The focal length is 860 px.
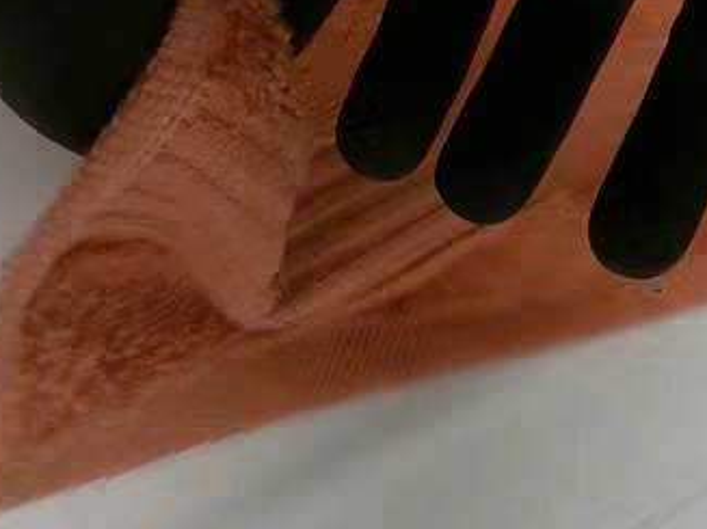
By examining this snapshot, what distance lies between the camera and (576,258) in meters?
0.24

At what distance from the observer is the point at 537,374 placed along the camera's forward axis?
0.805ft

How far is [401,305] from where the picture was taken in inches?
9.20

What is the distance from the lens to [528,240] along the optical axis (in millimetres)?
235

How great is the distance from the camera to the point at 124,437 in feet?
0.72

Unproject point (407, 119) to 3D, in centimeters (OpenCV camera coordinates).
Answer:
(0.9, -2.4, 14.3)

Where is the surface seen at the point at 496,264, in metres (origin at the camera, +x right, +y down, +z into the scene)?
(0.040, 0.000, 0.235)

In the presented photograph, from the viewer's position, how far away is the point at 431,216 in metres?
0.23

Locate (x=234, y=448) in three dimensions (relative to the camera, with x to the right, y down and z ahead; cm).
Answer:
(-3.1, 4.8, 22.6)

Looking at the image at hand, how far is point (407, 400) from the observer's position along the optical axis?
23.5 cm

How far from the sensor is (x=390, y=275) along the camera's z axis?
22.9cm

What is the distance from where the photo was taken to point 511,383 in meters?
0.24
